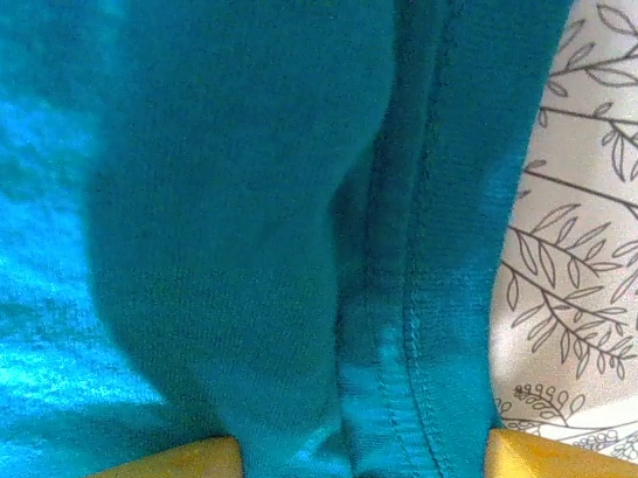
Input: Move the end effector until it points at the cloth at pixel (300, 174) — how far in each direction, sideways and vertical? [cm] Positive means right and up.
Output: -0.9, +5.8
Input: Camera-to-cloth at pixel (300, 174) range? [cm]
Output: 6.6
